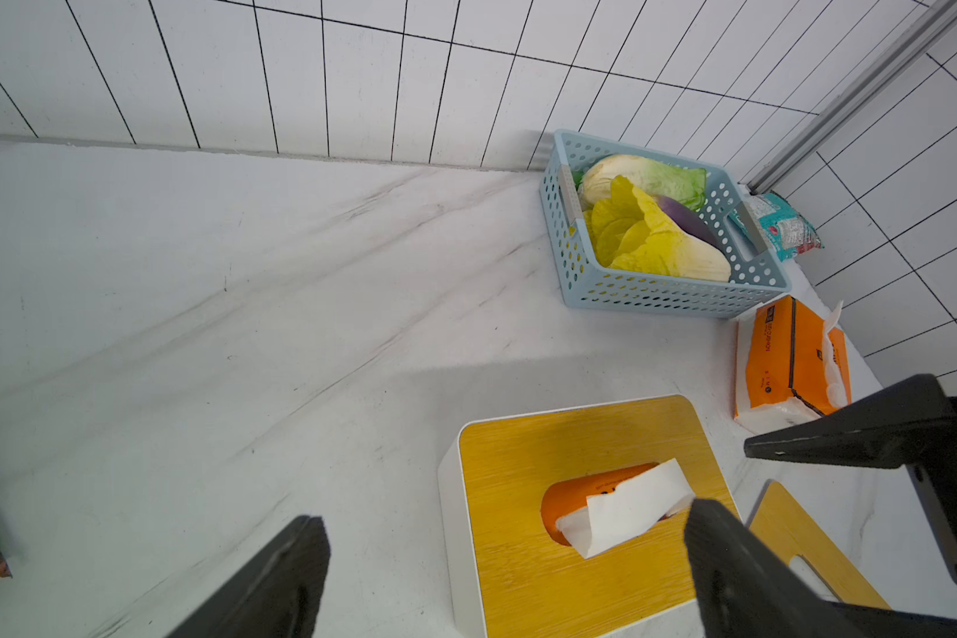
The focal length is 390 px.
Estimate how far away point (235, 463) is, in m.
0.294
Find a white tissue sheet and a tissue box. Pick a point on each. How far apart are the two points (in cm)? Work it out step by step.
White tissue sheet: pixel (648, 497), depth ≈ 22.0 cm
Tissue box: pixel (536, 598), depth ≈ 22.9 cm
Gap in the image plane ≈ 8.6 cm
Depth gap = 22.9 - 22.0 = 0.9 cm
Distance = √(gap in the image plane² + depth gap²) = √(8.6² + 0.9²) = 8.6 cm
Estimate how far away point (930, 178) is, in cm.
57.0
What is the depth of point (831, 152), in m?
0.679
